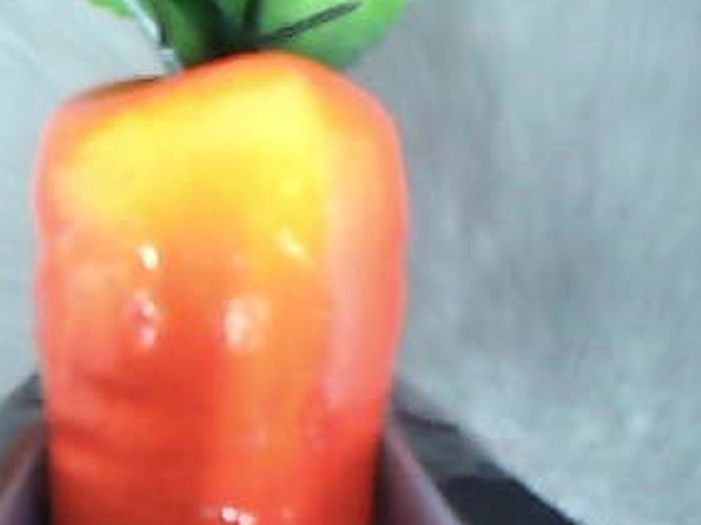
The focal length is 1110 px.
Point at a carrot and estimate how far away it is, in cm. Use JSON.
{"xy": [224, 206], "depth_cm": 10.0}
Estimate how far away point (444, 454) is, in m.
0.11
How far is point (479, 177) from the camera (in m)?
0.16
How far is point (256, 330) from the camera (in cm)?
9.9
